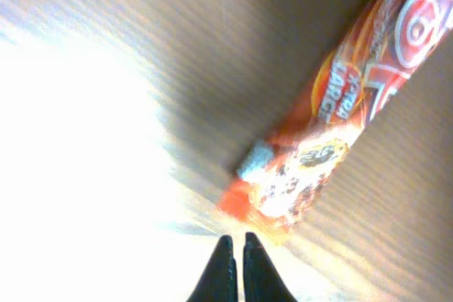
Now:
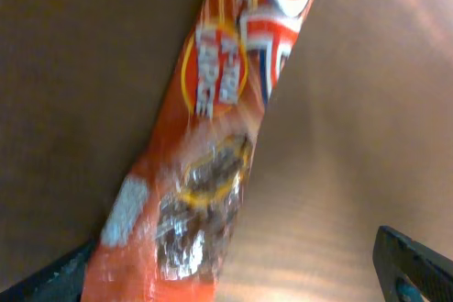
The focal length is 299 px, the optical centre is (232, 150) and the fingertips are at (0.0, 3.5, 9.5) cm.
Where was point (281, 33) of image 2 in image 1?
[394, 79]
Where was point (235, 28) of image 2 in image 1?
[361, 69]
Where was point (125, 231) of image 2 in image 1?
[252, 174]
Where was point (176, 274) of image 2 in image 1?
[269, 212]
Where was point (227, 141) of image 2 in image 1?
[333, 142]
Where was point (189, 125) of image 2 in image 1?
[310, 123]
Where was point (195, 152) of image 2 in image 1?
[311, 142]
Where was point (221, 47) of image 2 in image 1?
[348, 78]
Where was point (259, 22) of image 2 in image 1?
[380, 70]
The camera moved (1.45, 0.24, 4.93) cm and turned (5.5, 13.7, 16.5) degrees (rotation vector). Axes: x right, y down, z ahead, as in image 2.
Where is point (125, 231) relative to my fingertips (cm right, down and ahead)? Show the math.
Match in image 1: (252, 174)
Lens distortion: small
Corrected for the turn = (252, 174) rotated by (-5.5, -13.7, -16.5) degrees = (191, 207)
Disparity in x = 191 - 125 = 66 px
Pixels from centre = 191 - 232 = -41 px
Depth = (focal length * move right - pixels from centre * move ahead) / disparity = (299 * 1.45 - (-41) * 4.93) / 66 = (433.55 - (-202.13)) / 66 = 635.68 / 66 = 9.6 cm
Right of the camera = (x - centre x) * depth / focal length = (125 - 232) * 9.6 / 299 = -3.4 cm
Down from the camera = (y - centre y) * depth / focal length = (231 - 150) * 9.6 / 299 = 2.6 cm
From the fingertips = (right, down, depth) - fingertips = (-3.4, 2.6, 9.6) - (0.0, 3.5, 9.5) = (-3.4, -0.9, 0.1) cm
Between the fingers? maybe
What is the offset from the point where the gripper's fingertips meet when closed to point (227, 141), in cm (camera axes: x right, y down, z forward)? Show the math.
Match in image 1: (333, 142)
Lens distortion: small
Corrected for the turn = (333, 142) rotated by (-5.5, -13.7, -16.5) degrees = (257, 153)
Disparity in x = 257 - 227 = 30 px
Pixels from centre = 257 - 232 = 25 px
Depth = (focal length * move right - pixels from centre * move ahead) / disparity = (299 * 1.45 - 25 * 4.93) / 30 = (433.55 - 123.25) / 30 = 310.3 / 30 = 10.3 cm
Right of the camera = (x - centre x) * depth / focal length = (227 - 232) * 10.3 / 299 = -0.2 cm
Down from the camera = (y - centre y) * depth / focal length = (141 - 150) * 10.3 / 299 = -0.3 cm
From the fingertips = (right, down, depth) - fingertips = (-0.2, -0.3, 10.3) - (0.0, 3.5, 9.5) = (-0.2, -3.8, 0.8) cm
Between the fingers? no
